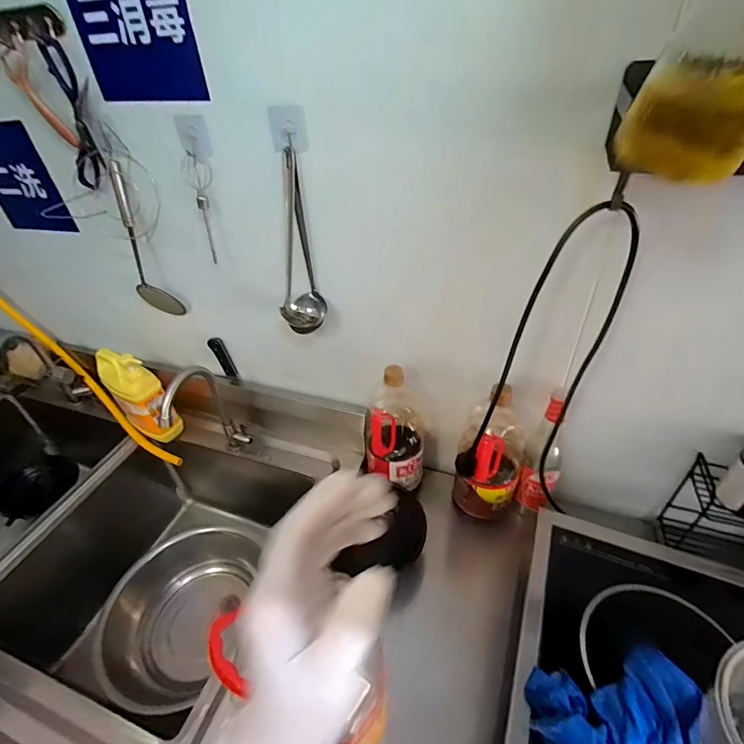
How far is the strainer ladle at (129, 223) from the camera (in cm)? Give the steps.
Edge pixels: (108, 161), (179, 315)
Real size across the view ≈ 32.9 cm
Size in pixels = √((179 - 108)² + (315 - 161)²) = 170 px
Focal length ≈ 410 px
Distance = focal length × real size / size in pixels = 410 × 32.9 / 170 = 79.3 cm
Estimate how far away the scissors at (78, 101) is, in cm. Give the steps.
Edge pixels: (49, 35), (97, 189)
Real size across the view ≈ 26.7 cm
Size in pixels = √((97 - 49)² + (189 - 35)²) = 161 px
Distance = focal length × real size / size in pixels = 410 × 26.7 / 161 = 68.0 cm
